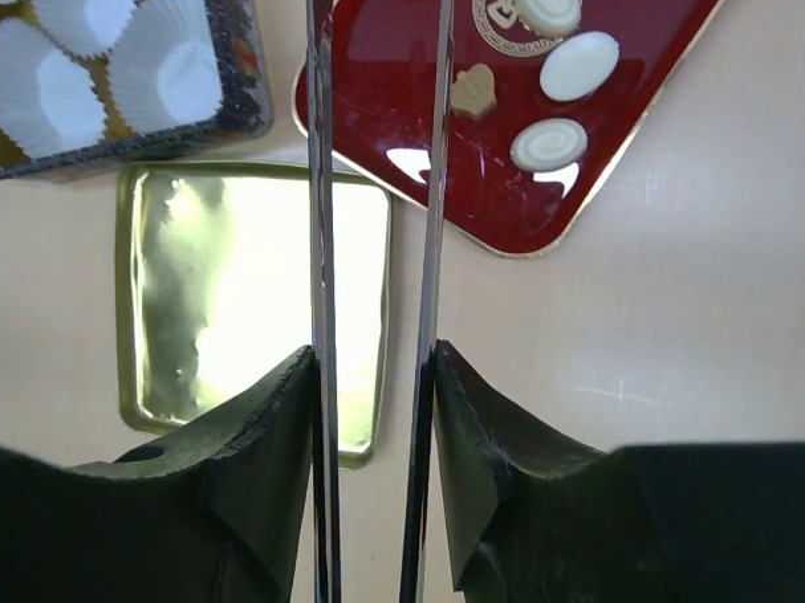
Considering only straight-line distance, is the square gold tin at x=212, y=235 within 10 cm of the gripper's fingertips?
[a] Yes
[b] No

b

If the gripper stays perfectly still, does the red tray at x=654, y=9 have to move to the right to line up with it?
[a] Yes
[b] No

b

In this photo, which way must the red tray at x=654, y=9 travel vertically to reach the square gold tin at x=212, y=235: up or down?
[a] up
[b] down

b

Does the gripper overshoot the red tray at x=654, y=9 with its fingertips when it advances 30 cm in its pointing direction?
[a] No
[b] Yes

b

